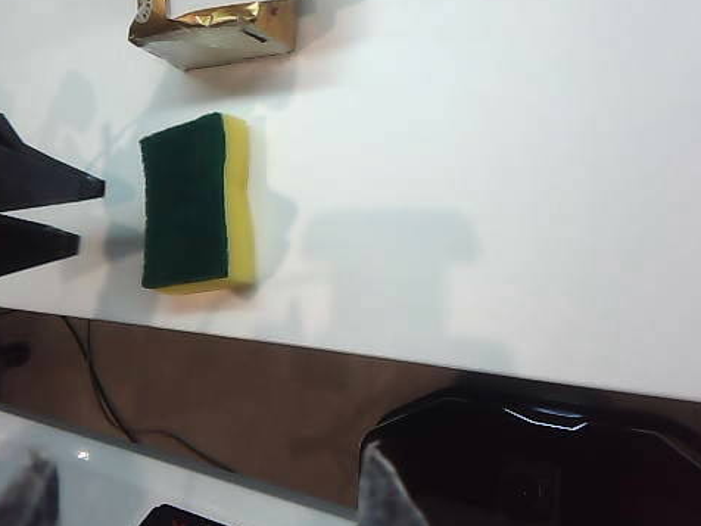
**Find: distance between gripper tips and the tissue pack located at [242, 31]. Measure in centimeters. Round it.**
32 cm

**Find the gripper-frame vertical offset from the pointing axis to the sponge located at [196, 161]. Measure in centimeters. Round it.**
down 11 cm

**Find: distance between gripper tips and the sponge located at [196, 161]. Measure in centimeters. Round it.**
33 cm

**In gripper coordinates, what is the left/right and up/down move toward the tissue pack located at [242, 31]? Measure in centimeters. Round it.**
left 2 cm and down 4 cm

